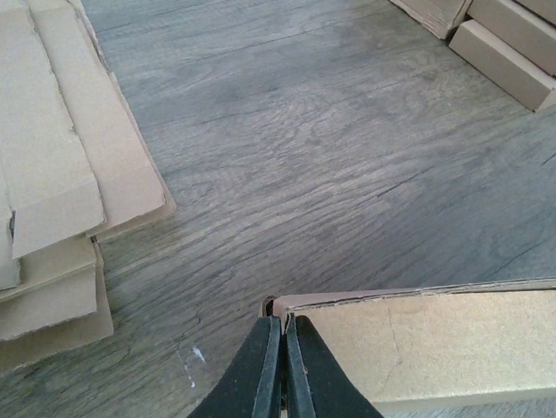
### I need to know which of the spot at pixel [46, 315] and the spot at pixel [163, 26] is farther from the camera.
The spot at pixel [163, 26].

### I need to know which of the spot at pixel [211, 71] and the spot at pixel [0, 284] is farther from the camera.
The spot at pixel [211, 71].

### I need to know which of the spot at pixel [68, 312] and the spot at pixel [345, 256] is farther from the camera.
The spot at pixel [345, 256].

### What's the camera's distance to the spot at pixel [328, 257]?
0.26 m.

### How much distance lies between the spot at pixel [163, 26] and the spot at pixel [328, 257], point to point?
0.33 m.

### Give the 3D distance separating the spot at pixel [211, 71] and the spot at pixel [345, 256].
0.24 m.

